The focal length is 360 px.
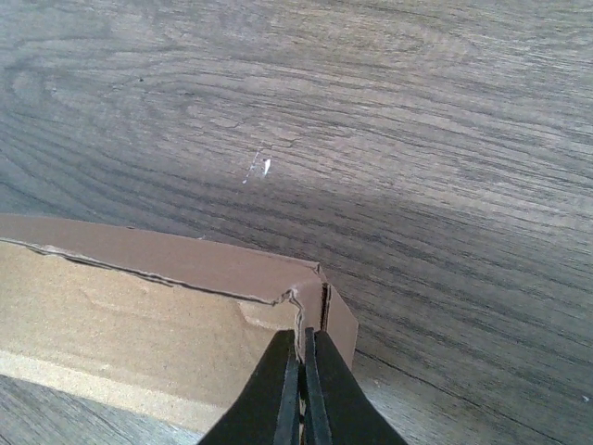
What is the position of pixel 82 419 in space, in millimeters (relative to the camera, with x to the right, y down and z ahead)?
(-126, 118, 213)

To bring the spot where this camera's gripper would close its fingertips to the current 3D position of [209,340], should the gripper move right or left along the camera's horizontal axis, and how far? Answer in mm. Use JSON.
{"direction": "left", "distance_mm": 27}

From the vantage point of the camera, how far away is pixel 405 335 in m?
0.186

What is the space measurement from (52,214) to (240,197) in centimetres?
15.2

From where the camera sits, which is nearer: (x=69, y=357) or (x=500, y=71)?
(x=69, y=357)

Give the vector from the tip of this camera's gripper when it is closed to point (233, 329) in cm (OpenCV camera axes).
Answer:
(-2.0, -0.2, 1.5)

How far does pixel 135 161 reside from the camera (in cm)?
26.6

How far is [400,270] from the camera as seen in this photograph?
0.197m

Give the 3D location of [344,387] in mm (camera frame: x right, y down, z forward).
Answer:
(9, 30, 65)

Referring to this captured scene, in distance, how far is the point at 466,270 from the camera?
18.9 cm

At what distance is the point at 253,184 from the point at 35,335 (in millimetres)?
145

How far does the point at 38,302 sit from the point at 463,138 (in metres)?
0.222

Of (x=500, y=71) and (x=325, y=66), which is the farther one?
(x=325, y=66)

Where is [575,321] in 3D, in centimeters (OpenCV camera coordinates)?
(13.4, 4.7, 17.0)

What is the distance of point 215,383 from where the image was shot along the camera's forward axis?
10.6cm

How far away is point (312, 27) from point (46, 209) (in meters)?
0.243

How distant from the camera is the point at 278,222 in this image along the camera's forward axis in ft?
0.733

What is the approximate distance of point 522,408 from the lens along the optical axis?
6.48 inches

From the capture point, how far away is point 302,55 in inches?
10.28

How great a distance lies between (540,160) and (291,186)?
14.2 centimetres

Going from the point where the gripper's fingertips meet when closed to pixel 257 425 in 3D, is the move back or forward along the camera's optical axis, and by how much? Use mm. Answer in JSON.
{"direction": "back", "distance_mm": 41}

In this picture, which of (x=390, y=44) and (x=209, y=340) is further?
(x=390, y=44)

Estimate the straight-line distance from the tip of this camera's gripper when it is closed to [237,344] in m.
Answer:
0.023

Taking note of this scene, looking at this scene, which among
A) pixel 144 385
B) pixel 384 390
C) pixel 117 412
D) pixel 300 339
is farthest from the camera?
pixel 117 412

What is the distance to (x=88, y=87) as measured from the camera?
12.00 inches

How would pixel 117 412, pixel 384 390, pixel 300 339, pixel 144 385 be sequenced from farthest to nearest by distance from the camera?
pixel 117 412
pixel 384 390
pixel 144 385
pixel 300 339
